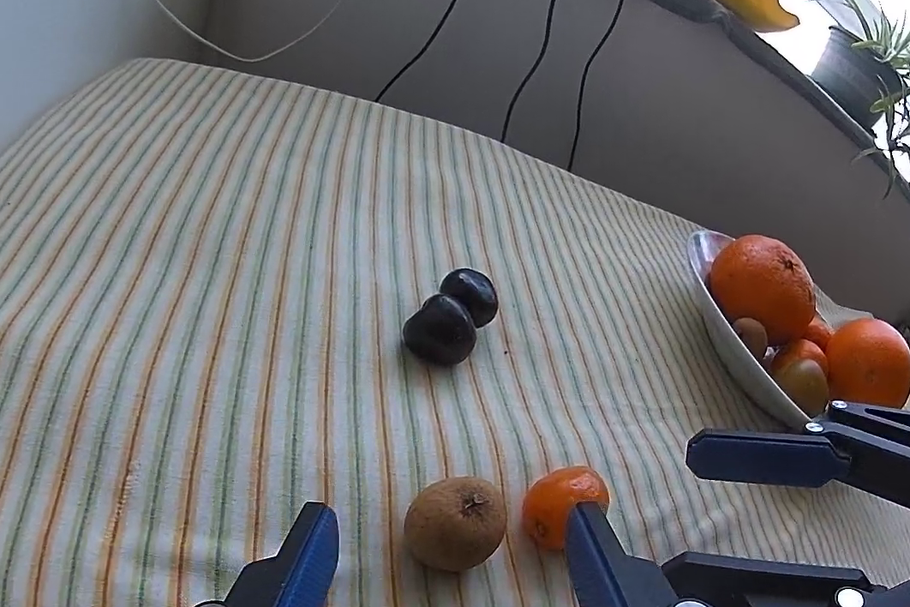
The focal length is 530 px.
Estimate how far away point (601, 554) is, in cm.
9.7
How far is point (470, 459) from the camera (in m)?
0.17
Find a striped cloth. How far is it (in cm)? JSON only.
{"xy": [95, 397], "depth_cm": 12.8}
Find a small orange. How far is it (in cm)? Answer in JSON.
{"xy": [547, 505], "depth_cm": 15.0}
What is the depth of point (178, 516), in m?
0.12
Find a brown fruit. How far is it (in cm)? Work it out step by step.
Pixel: (457, 517)
Edge pixels: (404, 524), (505, 524)
Span in the image = 505 - 404 = 101 px
Actual span ≈ 2.7 cm
Depth = focal length × actual span / span in the image = 530 × 2.7 / 101 = 14.2 cm
